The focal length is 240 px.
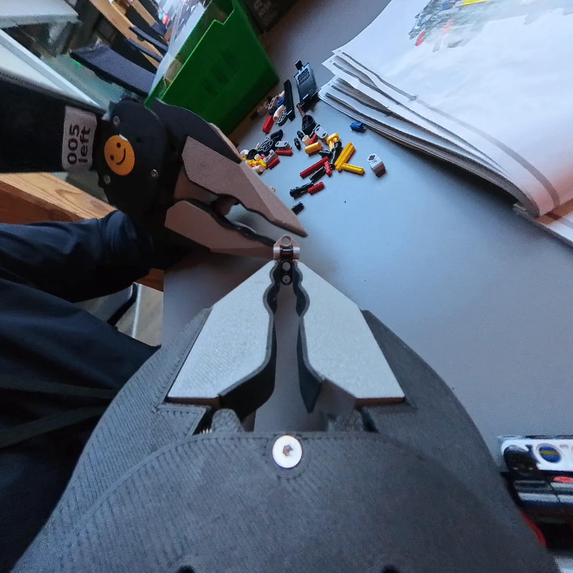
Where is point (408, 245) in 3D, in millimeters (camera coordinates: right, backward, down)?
(75, -147, -25)

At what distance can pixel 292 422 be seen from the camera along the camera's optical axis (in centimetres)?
15.2

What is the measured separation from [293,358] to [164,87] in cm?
61.4

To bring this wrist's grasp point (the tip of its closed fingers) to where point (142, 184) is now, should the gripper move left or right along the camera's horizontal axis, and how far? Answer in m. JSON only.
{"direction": "left", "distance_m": 0.103}

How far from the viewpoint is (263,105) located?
35.2cm

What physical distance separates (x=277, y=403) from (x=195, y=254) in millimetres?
242

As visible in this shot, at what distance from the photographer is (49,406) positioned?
0.235 meters

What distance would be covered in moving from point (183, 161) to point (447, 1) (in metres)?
0.225

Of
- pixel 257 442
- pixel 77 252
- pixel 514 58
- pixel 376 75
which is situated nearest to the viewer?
pixel 257 442

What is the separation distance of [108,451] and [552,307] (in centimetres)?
15.8

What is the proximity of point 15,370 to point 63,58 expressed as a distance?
265.92 inches

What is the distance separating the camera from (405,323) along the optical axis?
0.132 m

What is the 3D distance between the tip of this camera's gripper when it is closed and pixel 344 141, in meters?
0.149

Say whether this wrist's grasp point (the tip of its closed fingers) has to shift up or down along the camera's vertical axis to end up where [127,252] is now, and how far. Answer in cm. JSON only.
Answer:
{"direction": "up", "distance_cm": 3.6}

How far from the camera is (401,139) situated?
0.170 metres

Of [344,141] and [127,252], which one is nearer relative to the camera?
[344,141]

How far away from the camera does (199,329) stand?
0.085 m

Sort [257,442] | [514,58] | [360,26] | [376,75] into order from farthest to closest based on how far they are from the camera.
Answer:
[360,26] → [376,75] → [514,58] → [257,442]

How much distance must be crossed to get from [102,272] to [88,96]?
5.597 metres

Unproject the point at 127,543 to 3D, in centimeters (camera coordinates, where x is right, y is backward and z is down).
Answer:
(-2.5, -3.8, 4.1)

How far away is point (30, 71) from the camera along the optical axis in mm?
3332

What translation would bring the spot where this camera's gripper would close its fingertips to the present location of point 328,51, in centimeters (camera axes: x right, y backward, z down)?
(5.4, -15.0, -28.3)

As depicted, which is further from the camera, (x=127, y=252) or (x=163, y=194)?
(x=127, y=252)

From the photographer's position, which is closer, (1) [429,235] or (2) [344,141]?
(1) [429,235]

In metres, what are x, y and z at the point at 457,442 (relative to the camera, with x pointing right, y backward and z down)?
(0.039, -0.055, 0.036)

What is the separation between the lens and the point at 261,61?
34.3 cm

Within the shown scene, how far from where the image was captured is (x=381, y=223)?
164 millimetres
